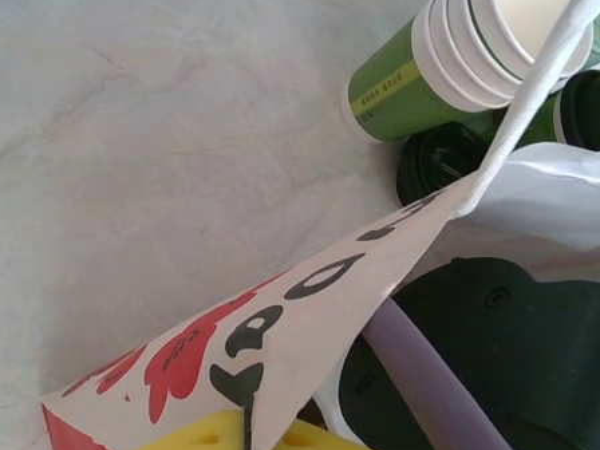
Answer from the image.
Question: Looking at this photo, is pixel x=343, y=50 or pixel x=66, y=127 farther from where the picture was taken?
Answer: Pixel x=343, y=50.

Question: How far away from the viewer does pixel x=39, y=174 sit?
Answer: 30.0 centimetres.

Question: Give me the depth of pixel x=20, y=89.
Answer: 30.4 centimetres.

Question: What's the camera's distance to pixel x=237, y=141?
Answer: 37.5 centimetres.

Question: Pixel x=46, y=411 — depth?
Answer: 26.9 centimetres.

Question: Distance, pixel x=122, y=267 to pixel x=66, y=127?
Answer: 9.3 centimetres.

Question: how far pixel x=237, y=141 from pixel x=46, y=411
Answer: 21.4 centimetres.

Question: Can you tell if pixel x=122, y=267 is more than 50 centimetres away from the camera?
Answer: No.

